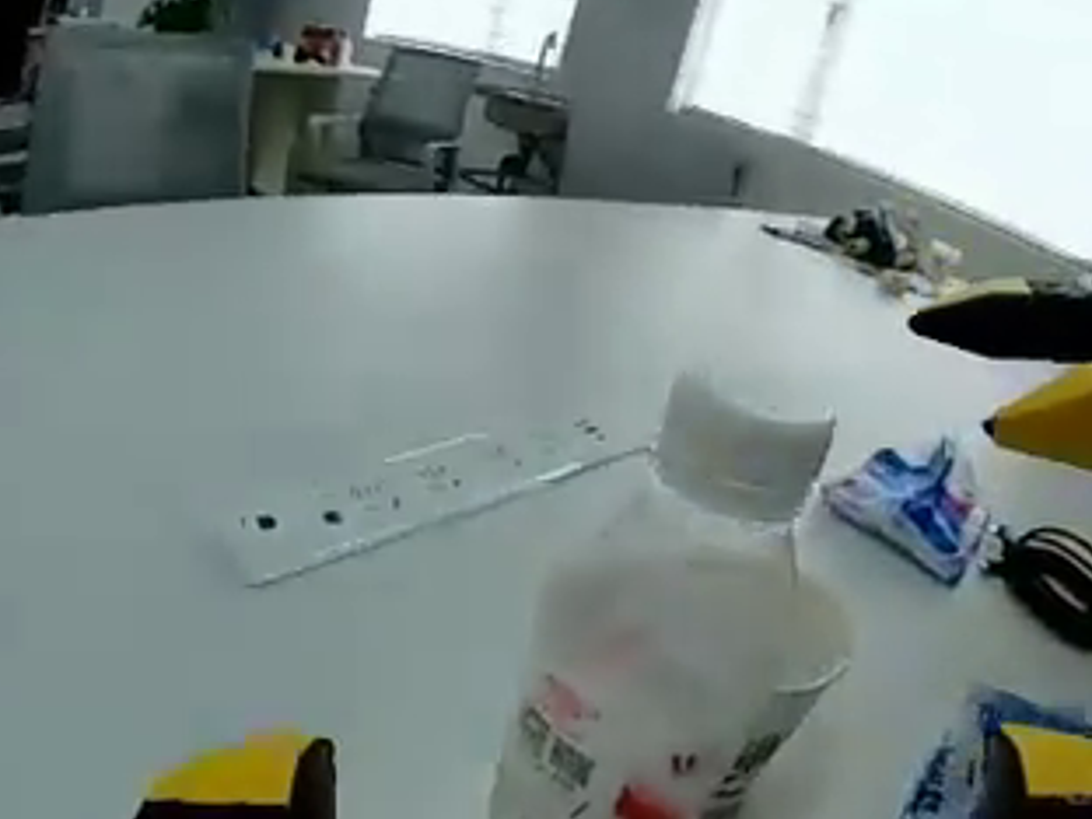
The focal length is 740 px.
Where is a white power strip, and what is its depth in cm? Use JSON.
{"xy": [299, 530], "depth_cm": 31.4}
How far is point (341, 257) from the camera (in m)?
0.654
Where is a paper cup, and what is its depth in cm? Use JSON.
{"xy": [820, 652], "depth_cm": 22.9}
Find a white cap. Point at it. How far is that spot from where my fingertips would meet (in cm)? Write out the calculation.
Where the fingertips would meet: at (645, 702), depth ≈ 12.4 cm
White cap: at (743, 463), depth ≈ 13.3 cm
Ahead = object depth − fingertip depth = 13.3 − 12.4 = 0.9 cm
Right of the fingertips ≈ 1.8 cm
Down from the fingertips ≈ -4.2 cm
Distance = √(ahead² + right² + down²) = √(0.9² + 1.8² + (-4.2)²) = 4.7 cm
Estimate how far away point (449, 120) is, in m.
2.731
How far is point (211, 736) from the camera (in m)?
0.204
